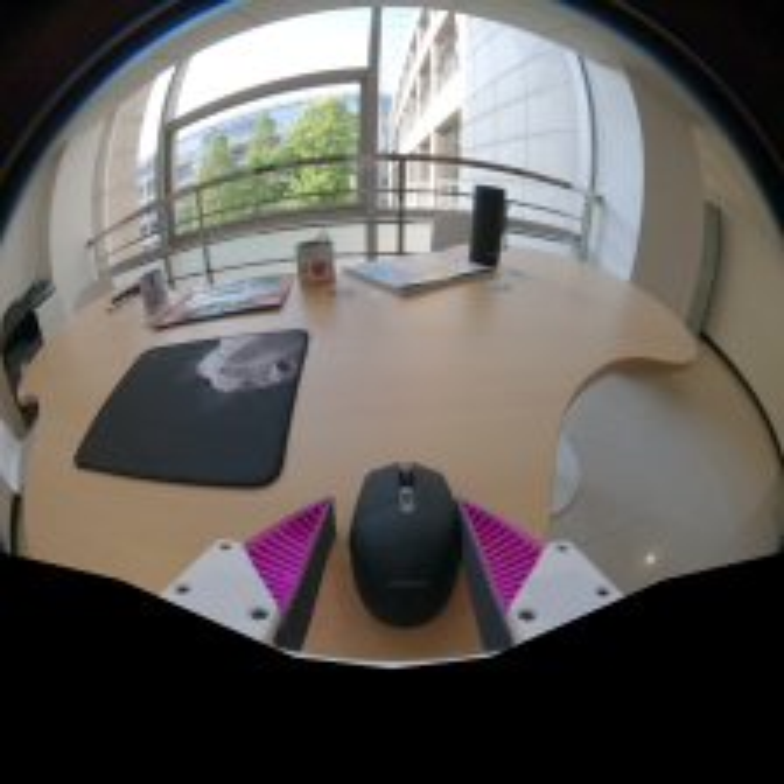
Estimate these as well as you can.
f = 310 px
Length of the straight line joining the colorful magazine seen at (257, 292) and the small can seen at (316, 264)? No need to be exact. approx. 13cm
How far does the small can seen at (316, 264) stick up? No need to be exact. approx. 8cm
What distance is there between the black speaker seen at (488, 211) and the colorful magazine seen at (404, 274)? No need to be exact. approx. 30cm
